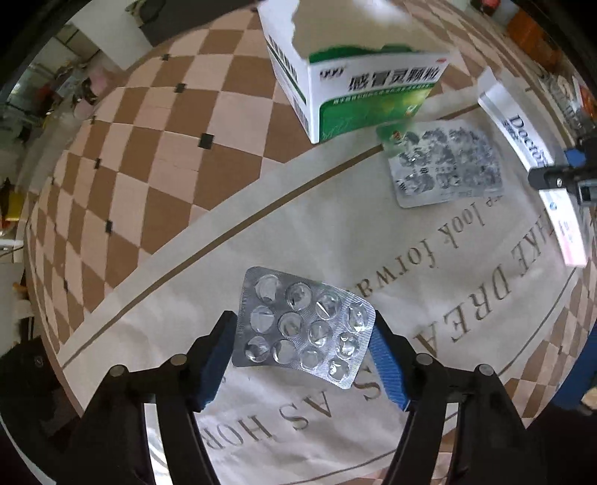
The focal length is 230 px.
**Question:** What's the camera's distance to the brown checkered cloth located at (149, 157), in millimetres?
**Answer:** 193mm

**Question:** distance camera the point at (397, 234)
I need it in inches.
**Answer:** 6.9in

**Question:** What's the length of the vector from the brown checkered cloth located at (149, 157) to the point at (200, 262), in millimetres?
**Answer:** 137mm

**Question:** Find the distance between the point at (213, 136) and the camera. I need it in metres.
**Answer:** 0.188m

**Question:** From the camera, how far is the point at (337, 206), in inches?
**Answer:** 7.0in

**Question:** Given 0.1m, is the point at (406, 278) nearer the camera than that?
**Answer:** No

